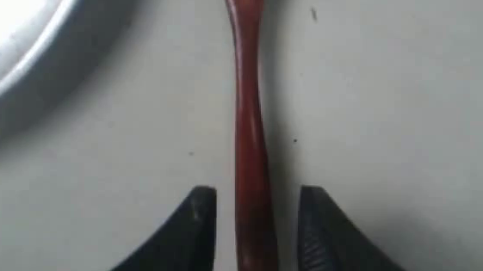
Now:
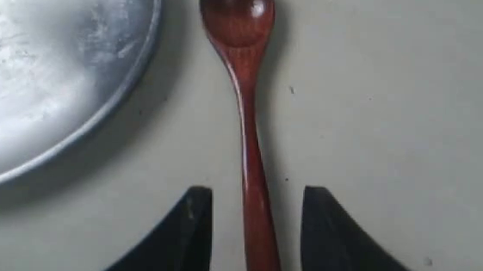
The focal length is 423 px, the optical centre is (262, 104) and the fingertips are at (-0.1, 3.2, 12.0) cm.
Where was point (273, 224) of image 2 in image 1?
[270, 204]
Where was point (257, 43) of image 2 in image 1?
out of view
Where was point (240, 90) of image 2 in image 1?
[239, 23]
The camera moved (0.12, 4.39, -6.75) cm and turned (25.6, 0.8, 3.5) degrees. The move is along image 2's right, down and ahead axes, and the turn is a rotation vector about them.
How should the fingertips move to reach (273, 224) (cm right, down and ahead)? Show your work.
In image 1: (270, 204)
Lens distortion: small
With the camera's turn undone = (270, 204) rotated by (-25.6, -0.8, -3.5) degrees = (280, 444)
Disparity in y = 444 − 224 = 220 px
Pixels from centre = 444 − 104 = 340 px
Depth = (focal length × move down − pixels from centre × move ahead) / disparity = (423 × 4.39 − 340 × (-6.75)) / 220 = (1856.97 − (-2295)) / 220 = 4151.97 / 220 = 18.9 cm
Right of the camera = (x − centre x) × depth / focal length = (273 − 262) × 18.9 / 423 = 0.5 cm
Down from the camera = (y − centre y) × depth / focal length = (224 − 104) × 18.9 / 423 = 5.4 cm
Offset = (right, down, depth) − fingertips = (0.5, 5.4, 18.9) − (-0.1, 3.2, 12.0) = (0.6, 2.2, 6.9) cm
Is that point where the fingertips would close? no
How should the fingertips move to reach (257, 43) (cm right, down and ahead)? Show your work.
In image 1: out of view, so can't triangulate
Estimated depth ≈ 21.9 cm
Right of the camera = (x − centre x) × depth / focal length = (257 − 262) × 21.9 / 423 = -0.3 cm
Down from the camera = (y − centre y) × depth / focal length = (43 − 104) × 21.9 / 423 = -3.2 cm
Offset = (right, down, depth) − fingertips = (-0.3, -3.2, 21.9) − (-0.1, 3.2, 12.0) = (-0.2, -6.4, 9.9) cm
Is that point where the fingertips would close? no
